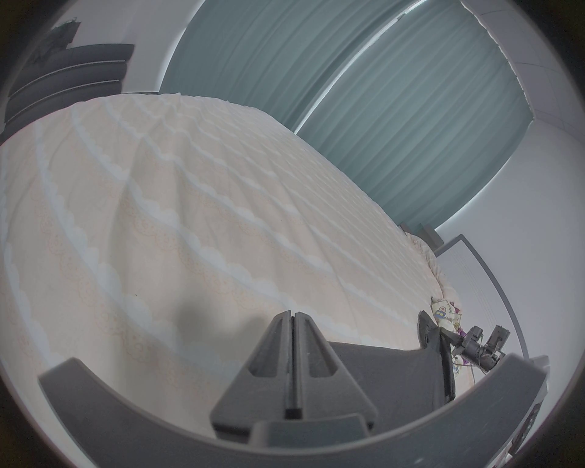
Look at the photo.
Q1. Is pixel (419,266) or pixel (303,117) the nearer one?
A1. Pixel (419,266).

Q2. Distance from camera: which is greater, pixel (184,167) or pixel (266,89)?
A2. Pixel (266,89).

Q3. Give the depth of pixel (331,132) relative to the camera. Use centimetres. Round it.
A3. 119 cm.

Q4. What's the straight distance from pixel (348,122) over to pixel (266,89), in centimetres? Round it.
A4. 75 cm.

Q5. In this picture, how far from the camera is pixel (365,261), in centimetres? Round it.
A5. 33 cm.

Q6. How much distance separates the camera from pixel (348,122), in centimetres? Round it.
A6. 111 cm.

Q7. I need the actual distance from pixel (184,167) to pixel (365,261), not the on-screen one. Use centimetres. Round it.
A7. 38 cm.

